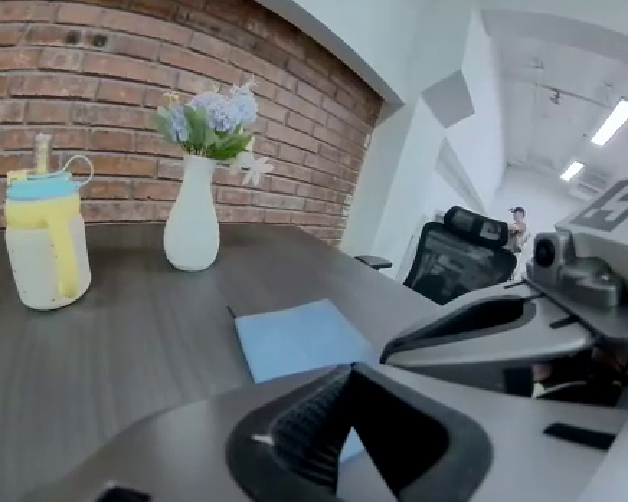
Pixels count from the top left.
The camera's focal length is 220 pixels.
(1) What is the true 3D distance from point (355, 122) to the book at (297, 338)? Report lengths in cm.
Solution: Roughly 97.3 centimeters
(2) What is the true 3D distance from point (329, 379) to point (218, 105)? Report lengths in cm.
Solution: Roughly 33.2 centimeters
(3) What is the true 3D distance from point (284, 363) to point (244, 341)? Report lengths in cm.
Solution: Roughly 5.8 centimeters
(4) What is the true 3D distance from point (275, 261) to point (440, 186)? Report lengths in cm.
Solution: Roughly 209.4 centimeters
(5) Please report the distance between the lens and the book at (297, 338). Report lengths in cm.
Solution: Roughly 28.3 centimeters
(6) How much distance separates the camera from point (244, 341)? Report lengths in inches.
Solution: Roughly 10.1 inches
